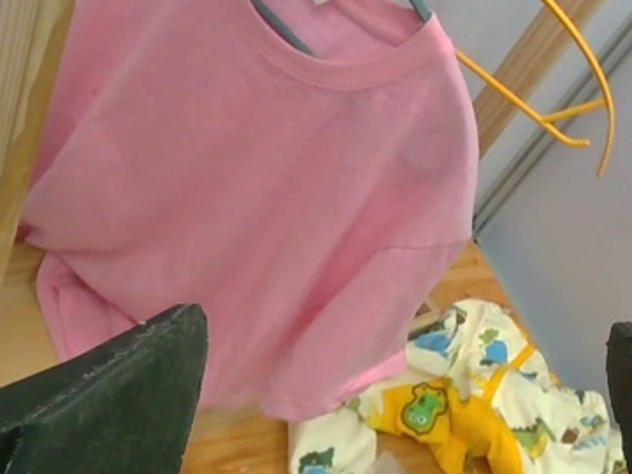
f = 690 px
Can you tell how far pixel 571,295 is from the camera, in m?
Looks like 1.055 m.
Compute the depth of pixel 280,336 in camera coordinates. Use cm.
Somewhere near 55.2 cm.
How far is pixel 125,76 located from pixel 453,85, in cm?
Roughly 27.7 cm in a straight line.
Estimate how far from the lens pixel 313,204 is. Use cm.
50.7 cm, roughly.
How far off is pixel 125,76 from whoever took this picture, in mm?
That's 563 mm.
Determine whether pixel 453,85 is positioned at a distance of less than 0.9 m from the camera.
Yes
